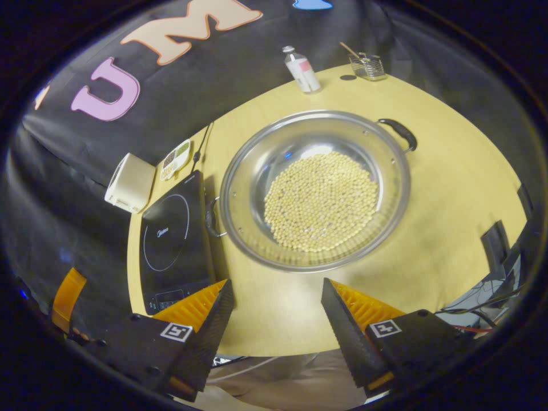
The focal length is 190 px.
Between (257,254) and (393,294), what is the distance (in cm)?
20.0

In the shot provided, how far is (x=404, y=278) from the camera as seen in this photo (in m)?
0.18

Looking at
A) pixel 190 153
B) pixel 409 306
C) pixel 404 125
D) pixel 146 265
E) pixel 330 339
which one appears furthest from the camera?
pixel 190 153

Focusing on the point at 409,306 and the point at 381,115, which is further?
the point at 381,115

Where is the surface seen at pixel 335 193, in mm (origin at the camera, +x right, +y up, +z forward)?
(97, 22, 276)

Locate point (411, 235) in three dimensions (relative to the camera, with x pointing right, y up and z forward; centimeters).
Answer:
(19.2, -4.6, 20.0)

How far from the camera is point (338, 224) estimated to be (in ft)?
0.83

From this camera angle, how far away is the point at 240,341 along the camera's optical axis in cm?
24.2

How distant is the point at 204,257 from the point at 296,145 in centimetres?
27.8

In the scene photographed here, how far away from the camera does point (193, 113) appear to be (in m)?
0.55

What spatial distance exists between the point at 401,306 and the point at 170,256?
1.366 ft

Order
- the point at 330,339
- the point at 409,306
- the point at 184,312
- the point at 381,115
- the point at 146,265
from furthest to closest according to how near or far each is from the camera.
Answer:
1. the point at 146,265
2. the point at 381,115
3. the point at 330,339
4. the point at 409,306
5. the point at 184,312

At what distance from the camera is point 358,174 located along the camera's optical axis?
265mm

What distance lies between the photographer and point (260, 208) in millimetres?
318

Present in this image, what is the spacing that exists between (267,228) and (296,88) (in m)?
0.51

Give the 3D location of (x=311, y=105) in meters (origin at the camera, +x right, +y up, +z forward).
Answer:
(0.098, 0.294, 0.404)

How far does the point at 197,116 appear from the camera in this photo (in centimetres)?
56.2

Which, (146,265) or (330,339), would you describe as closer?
(330,339)

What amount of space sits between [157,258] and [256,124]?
1.539 feet

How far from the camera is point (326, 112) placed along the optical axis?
256 mm

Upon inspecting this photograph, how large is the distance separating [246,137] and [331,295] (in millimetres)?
461

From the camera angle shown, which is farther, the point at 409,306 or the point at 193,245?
the point at 193,245

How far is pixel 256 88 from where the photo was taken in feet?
1.70
